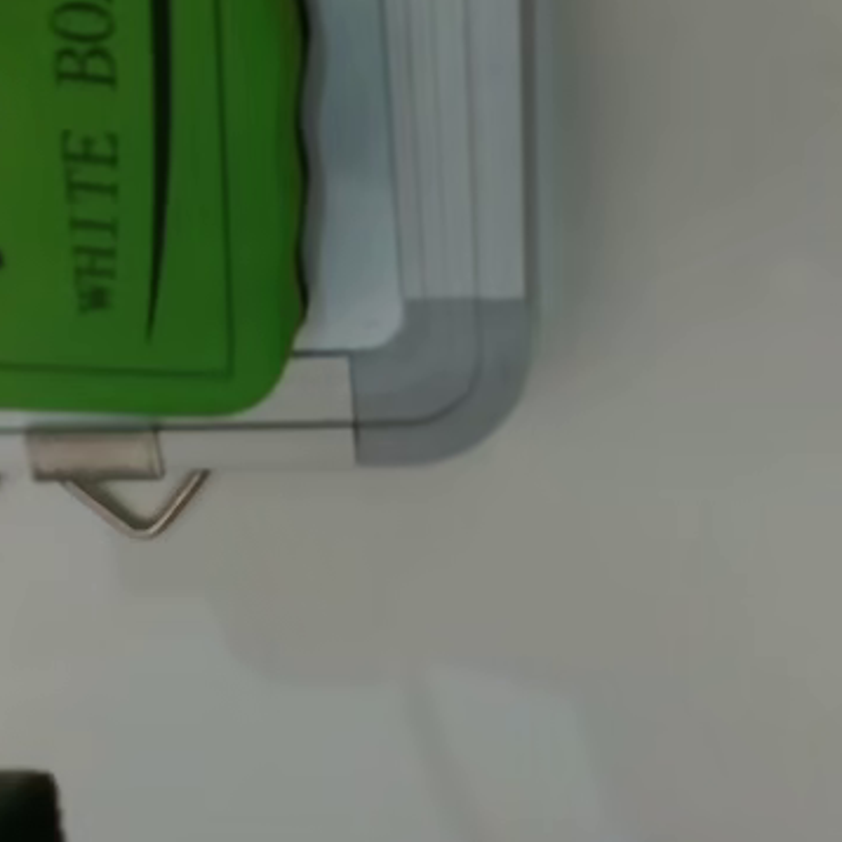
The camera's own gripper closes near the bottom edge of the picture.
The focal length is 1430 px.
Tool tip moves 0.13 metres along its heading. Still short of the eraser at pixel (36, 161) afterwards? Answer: nope
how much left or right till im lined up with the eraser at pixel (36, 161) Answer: left: 2.2 inches
